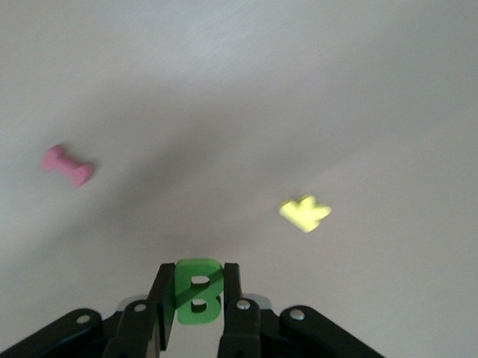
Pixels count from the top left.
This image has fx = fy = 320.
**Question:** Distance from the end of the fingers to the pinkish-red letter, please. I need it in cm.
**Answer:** My estimate: 12.8 centimeters.

